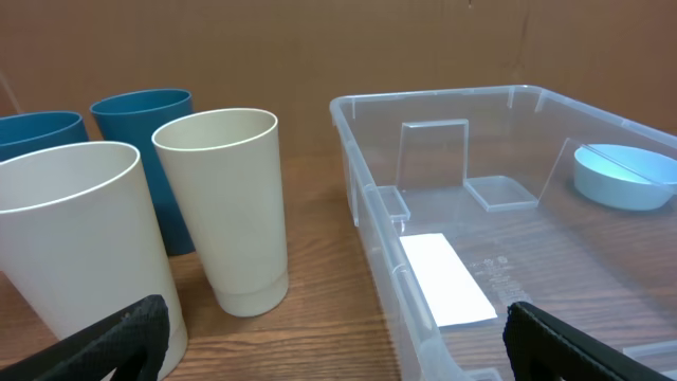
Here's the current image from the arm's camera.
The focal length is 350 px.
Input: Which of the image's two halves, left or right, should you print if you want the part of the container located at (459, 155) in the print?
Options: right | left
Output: right
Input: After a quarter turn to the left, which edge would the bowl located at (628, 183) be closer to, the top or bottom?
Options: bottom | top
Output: top
